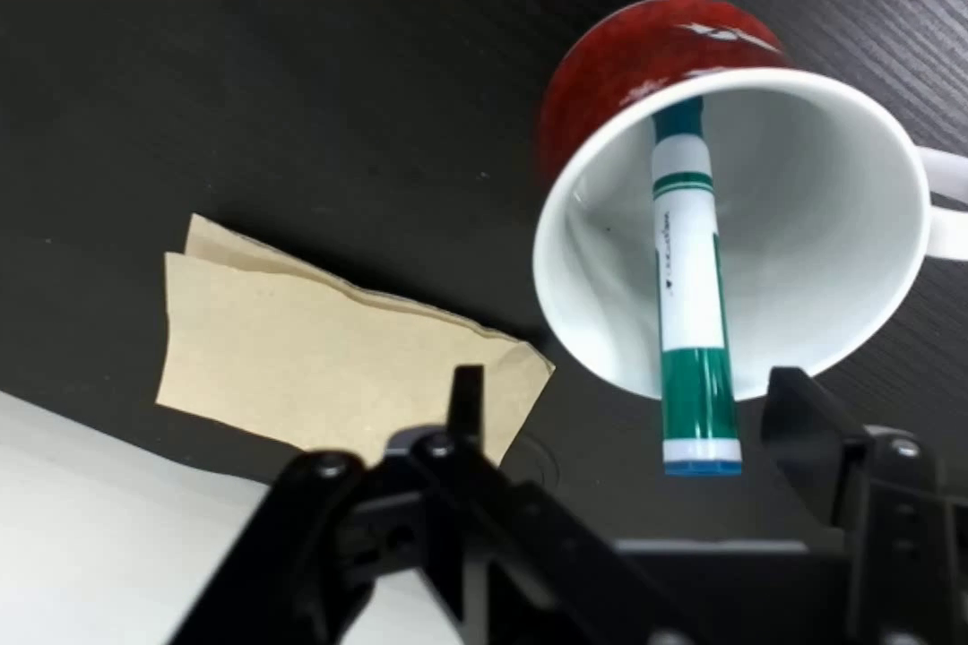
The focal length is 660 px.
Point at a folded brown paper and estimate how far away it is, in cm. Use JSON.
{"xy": [326, 350], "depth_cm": 29.2}
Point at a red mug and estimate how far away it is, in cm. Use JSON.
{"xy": [653, 57], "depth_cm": 16.2}
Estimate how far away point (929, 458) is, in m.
0.119
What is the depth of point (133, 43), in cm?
22.4
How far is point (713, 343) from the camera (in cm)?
16.7
